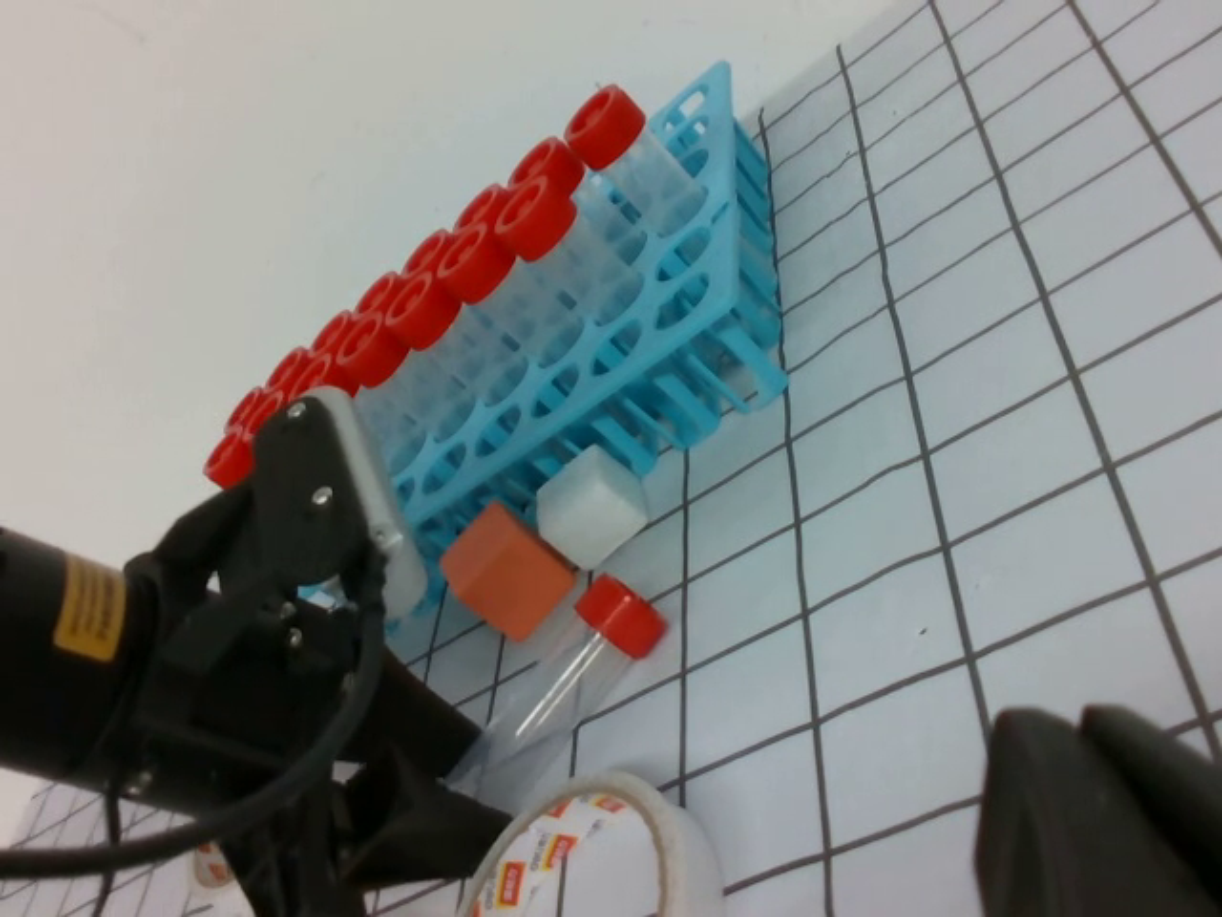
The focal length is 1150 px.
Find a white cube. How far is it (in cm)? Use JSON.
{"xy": [590, 514], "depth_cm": 44.0}
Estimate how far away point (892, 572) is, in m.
0.343
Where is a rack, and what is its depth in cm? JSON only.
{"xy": [669, 323], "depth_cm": 43.8}
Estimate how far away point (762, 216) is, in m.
0.512
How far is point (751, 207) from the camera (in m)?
0.505
